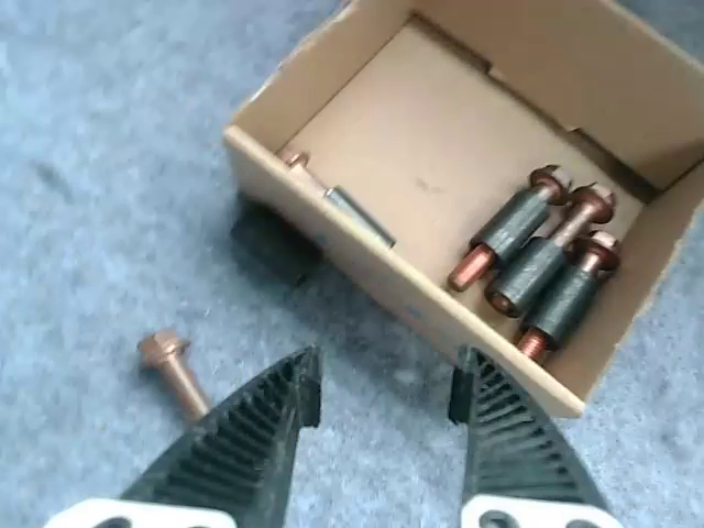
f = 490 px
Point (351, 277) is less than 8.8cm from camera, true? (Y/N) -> N
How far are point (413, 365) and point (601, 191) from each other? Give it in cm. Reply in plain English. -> The distance from point (413, 365) to point (601, 191) is 11.3cm.
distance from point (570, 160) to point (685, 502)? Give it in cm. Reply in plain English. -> distance from point (570, 160) to point (685, 502) is roughly 16.0cm
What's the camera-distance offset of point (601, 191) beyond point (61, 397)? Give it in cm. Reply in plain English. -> In this image, point (601, 191) is behind point (61, 397) by roughly 3.4cm.
